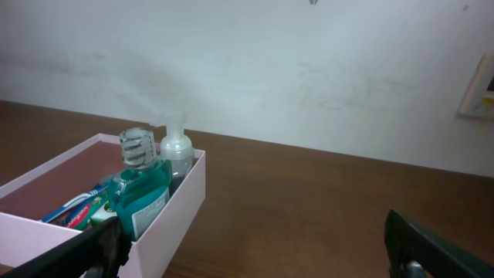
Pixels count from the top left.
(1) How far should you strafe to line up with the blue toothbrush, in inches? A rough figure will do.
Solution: left: 10
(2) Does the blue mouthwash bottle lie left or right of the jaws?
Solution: left
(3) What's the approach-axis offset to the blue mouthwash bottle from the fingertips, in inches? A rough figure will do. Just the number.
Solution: 5
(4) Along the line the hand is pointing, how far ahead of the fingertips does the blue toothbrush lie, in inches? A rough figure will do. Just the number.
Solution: 9
